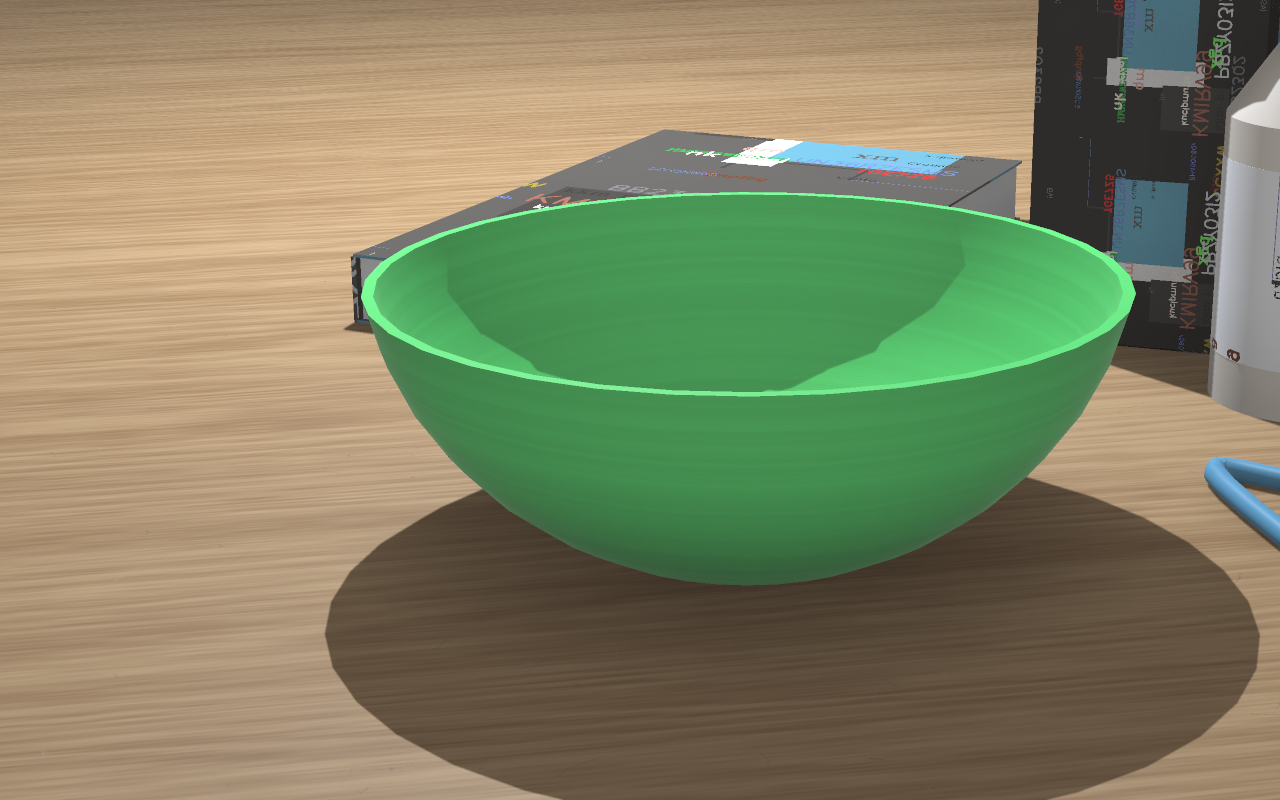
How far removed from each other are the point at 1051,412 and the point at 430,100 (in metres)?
0.702

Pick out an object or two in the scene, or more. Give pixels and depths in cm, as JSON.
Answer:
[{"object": "bowl", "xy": [748, 331], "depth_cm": 64.5}]

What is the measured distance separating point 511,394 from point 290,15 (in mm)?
1019

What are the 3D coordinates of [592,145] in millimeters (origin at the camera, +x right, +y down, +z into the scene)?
(-22, -120, 1045)

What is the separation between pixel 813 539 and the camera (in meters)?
0.504

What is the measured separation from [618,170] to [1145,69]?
247 mm

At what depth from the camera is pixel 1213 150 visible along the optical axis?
0.696m

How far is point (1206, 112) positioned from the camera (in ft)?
2.274

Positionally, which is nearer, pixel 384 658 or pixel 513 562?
pixel 384 658

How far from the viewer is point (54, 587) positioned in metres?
0.547

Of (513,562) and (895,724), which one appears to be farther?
(513,562)

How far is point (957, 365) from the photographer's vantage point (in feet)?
2.019

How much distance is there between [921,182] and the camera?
0.850 m

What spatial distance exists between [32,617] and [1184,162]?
38.1 centimetres

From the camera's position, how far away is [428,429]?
53.5cm

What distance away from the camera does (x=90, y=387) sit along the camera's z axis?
70.0cm

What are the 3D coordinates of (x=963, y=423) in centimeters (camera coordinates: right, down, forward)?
(7.1, 0.5, 48.7)

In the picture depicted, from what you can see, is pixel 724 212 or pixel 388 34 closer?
pixel 724 212
